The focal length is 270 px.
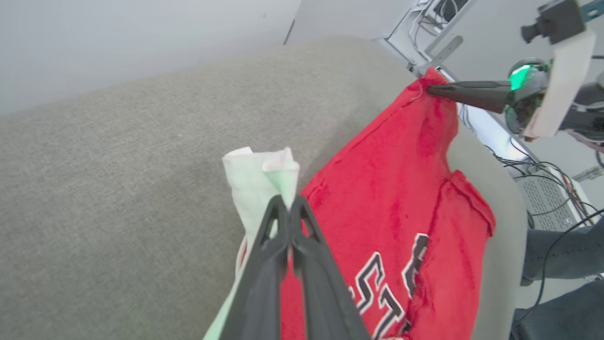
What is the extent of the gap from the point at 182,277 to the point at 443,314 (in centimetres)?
24.9

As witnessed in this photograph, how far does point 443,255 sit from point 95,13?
1.625ft

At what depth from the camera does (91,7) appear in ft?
0.920

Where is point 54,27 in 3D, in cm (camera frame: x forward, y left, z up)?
(26.7, 27.8, 16.0)

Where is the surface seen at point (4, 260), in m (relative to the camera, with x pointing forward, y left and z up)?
(0.156, 0.195, -0.060)

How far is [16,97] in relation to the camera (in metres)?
0.287

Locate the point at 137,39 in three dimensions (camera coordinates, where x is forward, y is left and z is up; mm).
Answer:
(352, 232, 186)

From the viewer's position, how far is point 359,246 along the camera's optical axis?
0.264 meters

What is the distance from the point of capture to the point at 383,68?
486mm

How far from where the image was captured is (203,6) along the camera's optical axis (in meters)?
0.390

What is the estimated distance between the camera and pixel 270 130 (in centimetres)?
29.5

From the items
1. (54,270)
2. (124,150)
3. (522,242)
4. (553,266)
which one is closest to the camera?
(54,270)

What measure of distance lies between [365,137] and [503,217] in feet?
0.866

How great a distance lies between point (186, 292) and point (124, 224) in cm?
7.0

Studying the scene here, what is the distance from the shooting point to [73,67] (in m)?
0.314

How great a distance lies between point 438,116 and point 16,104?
1.821 feet

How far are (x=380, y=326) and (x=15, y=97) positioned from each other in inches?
18.60

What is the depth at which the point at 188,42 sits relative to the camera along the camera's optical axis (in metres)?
0.422

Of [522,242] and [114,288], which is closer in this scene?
[114,288]

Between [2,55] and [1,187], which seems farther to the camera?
[2,55]

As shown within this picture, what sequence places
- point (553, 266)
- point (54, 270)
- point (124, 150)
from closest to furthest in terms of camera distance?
point (54, 270) → point (124, 150) → point (553, 266)

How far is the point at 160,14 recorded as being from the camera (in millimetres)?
349
